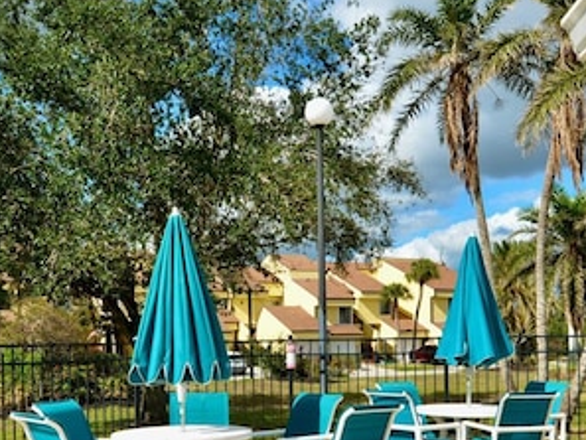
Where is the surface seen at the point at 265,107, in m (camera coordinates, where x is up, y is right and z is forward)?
(1.95, -0.49, 15.99)

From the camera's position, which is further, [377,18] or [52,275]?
[377,18]

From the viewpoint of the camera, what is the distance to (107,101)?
44.9 ft

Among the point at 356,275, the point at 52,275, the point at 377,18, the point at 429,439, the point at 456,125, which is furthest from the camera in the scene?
the point at 356,275

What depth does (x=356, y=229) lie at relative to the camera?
683 inches

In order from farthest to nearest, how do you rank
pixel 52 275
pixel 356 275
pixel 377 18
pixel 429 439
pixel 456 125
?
pixel 356 275 > pixel 456 125 > pixel 377 18 > pixel 52 275 > pixel 429 439

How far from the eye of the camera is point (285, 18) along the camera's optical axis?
16.1 metres

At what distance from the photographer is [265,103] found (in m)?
16.0

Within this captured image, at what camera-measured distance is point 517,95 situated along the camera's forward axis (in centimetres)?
2173

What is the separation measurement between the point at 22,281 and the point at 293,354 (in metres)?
6.81

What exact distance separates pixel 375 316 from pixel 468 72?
136 ft

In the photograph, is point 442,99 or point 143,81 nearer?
point 143,81

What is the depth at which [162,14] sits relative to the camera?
590 inches

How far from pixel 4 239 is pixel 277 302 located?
46.3m

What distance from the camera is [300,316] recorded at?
188ft

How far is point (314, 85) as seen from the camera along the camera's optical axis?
16.6 meters

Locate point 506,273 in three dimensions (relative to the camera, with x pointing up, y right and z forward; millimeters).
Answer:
(-2657, 10556, 45317)

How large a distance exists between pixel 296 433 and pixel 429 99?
14.4 metres

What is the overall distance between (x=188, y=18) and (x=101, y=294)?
4.95 m

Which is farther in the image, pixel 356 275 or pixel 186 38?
pixel 356 275

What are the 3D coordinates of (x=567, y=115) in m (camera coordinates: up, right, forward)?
(2.06, 5.43, 18.27)

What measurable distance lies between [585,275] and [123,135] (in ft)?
85.3

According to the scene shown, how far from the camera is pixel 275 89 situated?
642 inches
